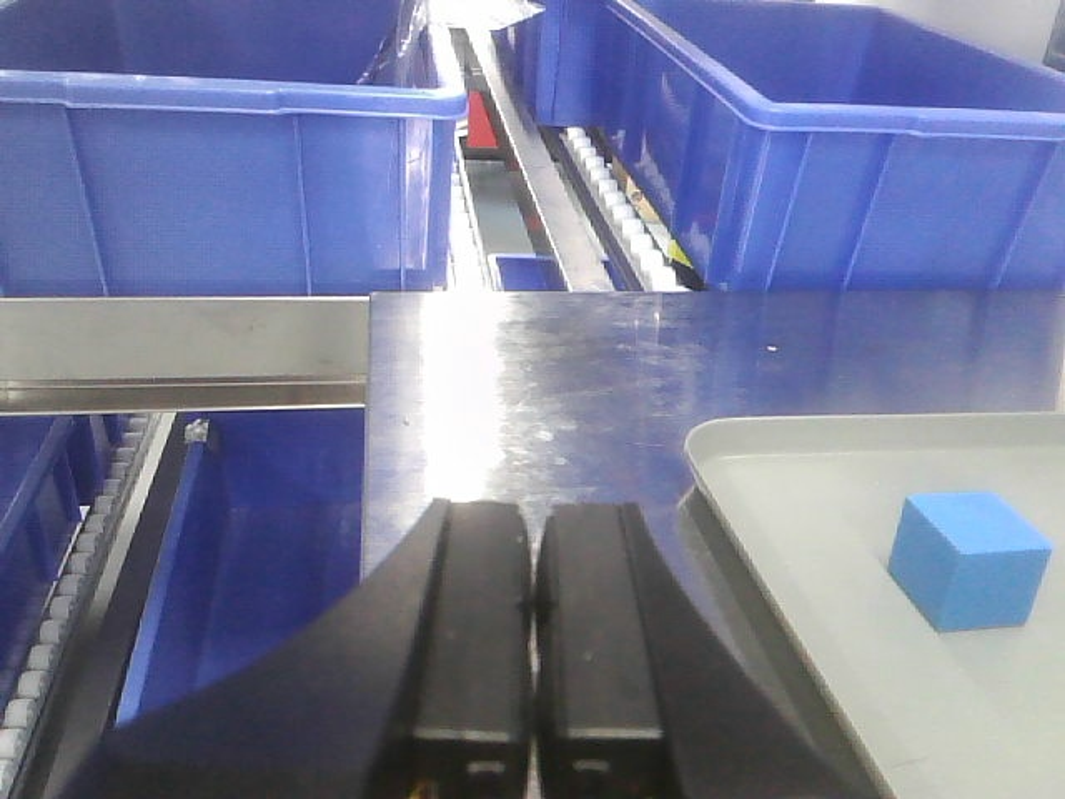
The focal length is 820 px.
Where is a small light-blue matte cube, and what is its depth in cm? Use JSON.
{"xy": [970, 558], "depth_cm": 28.2}
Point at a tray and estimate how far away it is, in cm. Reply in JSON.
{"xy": [949, 714], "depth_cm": 27.0}
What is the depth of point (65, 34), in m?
0.777
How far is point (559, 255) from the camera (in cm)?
66.8
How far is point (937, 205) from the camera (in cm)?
62.1
